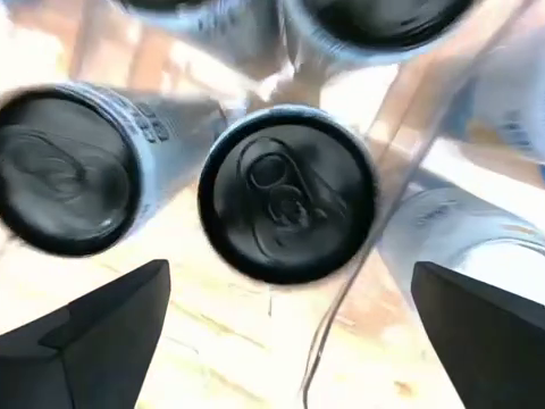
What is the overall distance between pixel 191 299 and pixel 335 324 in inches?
4.70

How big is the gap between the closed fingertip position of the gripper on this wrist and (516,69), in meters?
0.129

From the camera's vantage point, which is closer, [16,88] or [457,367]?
[457,367]

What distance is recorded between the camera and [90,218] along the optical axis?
0.357ft

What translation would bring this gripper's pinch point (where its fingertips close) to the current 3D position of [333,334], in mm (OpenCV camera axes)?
(44, 88, 194)

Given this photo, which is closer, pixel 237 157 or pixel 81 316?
pixel 81 316

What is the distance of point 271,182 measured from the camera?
104 millimetres

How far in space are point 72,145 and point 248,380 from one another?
0.279m

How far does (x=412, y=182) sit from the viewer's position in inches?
10.41

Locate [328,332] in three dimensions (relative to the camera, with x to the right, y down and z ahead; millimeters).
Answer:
(46, 105, 303)

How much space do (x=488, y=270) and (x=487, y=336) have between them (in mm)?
77

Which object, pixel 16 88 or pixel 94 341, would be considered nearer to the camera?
pixel 94 341

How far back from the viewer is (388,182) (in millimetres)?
265

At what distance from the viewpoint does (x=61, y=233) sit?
110mm

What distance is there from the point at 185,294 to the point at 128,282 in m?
0.224

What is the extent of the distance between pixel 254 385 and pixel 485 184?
24.7 centimetres

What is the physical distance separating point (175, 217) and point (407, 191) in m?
0.172

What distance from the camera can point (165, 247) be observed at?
0.286 m

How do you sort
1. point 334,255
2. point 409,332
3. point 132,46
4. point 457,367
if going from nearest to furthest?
point 457,367, point 334,255, point 132,46, point 409,332

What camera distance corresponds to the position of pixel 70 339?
5.9cm

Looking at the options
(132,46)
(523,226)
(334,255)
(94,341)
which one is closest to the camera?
(94,341)

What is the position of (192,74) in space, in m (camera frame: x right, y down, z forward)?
(-0.055, -0.089, 0.249)

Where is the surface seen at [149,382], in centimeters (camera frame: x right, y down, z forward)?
(-11.2, 16.1, 32.5)

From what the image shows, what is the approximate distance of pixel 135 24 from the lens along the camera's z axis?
241 millimetres

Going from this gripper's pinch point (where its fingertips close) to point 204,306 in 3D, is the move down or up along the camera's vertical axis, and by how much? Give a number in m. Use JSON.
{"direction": "down", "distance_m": 0.065}

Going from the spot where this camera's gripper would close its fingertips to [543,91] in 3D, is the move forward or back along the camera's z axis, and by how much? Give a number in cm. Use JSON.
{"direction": "forward", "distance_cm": 3.1}

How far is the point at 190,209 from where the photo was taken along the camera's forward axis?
277mm
